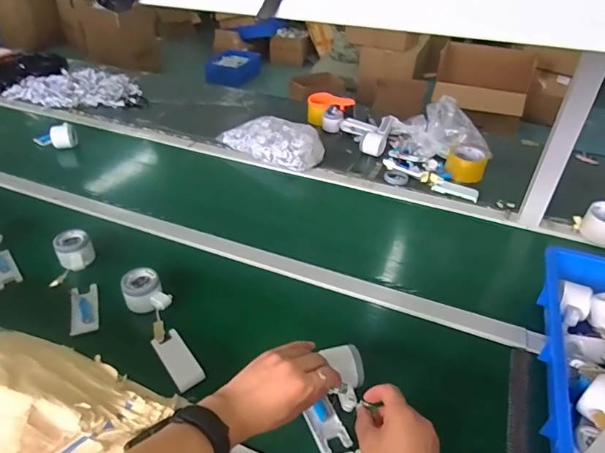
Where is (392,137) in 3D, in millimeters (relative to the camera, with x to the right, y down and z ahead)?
(269, -265, 1291)

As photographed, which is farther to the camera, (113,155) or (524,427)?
(113,155)

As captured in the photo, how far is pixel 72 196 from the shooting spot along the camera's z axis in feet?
3.355

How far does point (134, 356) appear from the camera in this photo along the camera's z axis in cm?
70.6

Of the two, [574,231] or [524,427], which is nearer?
[524,427]

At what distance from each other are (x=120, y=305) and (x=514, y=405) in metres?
0.628

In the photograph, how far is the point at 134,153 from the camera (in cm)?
138.7

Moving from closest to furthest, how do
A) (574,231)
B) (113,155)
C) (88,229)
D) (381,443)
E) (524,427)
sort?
(381,443) → (524,427) → (88,229) → (574,231) → (113,155)

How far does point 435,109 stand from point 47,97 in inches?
51.15

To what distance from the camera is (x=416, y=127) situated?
4.094 feet

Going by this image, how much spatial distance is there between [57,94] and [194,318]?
48.52 inches

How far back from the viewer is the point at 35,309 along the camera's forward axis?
28.54 inches

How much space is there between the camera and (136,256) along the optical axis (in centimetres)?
80.7

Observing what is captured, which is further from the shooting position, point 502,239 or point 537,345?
point 502,239

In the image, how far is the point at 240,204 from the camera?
1248 mm

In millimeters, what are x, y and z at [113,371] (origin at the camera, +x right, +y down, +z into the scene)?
(-214, 164, 490)

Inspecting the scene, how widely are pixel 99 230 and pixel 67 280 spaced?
0.123 m

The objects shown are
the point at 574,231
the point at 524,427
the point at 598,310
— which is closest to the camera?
the point at 524,427

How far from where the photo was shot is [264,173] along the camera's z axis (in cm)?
117.8

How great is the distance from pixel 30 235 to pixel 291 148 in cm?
61.5

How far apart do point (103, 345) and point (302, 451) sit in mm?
369

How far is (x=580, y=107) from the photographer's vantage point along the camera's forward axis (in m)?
0.791

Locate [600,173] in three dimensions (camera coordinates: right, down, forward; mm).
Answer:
(845, -150, 1226)
